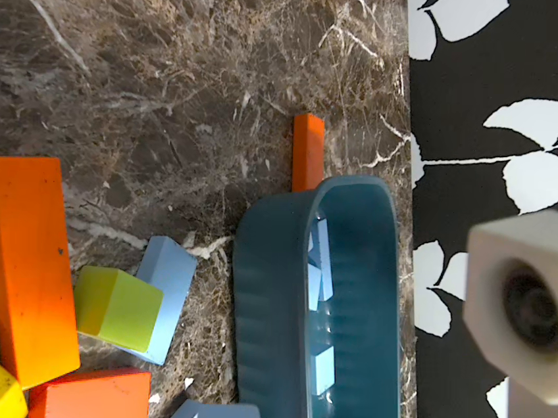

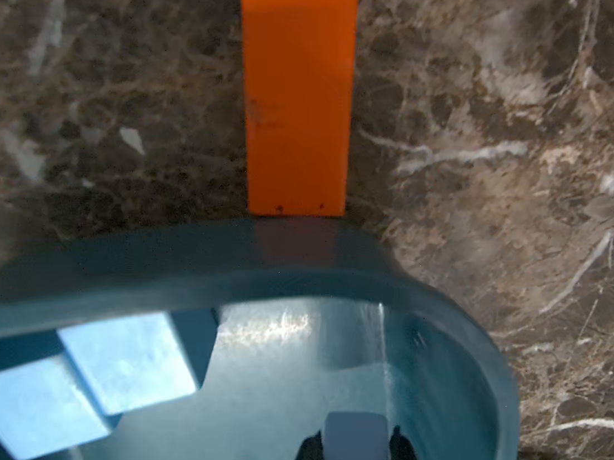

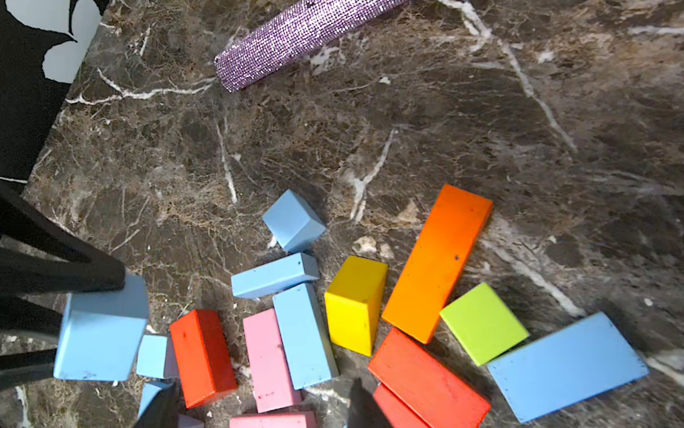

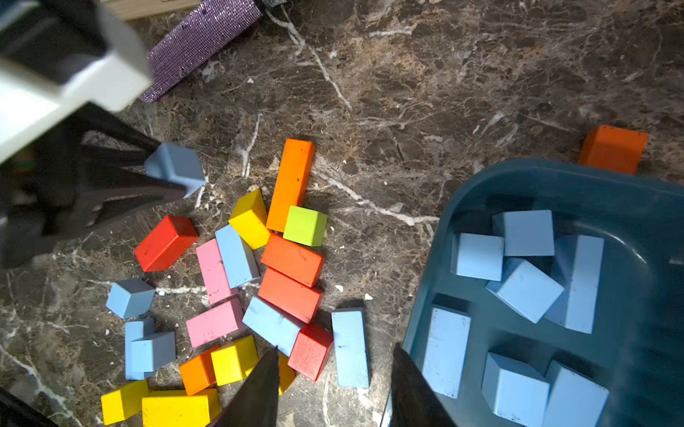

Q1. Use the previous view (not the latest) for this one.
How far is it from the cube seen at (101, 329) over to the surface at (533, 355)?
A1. About 21.0 cm.

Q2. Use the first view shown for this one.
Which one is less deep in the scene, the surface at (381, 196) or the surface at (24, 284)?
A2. the surface at (24, 284)

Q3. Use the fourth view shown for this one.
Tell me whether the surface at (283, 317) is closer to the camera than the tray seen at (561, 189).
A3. No.

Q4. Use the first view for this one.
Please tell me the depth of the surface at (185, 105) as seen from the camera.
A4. Looks like 27.0 cm.

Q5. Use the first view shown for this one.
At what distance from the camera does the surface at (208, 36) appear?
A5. Close to 29.1 cm.

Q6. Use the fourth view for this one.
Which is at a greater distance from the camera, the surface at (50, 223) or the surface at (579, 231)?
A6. The surface at (579, 231) is deeper.

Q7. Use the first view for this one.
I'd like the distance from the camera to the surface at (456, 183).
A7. I'd say 69.1 cm.

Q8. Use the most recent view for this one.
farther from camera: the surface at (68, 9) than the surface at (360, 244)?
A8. No.

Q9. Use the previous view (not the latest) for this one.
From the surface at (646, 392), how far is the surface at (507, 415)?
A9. Around 6.2 cm, point to point.

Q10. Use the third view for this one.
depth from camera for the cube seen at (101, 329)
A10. I'd estimate 13.1 cm.

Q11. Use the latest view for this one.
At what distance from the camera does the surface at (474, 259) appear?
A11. 19.2 cm or so.

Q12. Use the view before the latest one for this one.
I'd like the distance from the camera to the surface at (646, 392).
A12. 22.6 cm or so.

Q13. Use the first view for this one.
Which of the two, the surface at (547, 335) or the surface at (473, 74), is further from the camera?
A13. The surface at (473, 74) is further.

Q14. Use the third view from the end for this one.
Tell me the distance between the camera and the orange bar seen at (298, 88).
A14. The camera is 10.5 cm from the orange bar seen at (298, 88).

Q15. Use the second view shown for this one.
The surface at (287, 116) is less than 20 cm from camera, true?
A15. Yes.

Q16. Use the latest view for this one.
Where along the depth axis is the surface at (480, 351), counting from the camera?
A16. The depth is 21.0 cm.

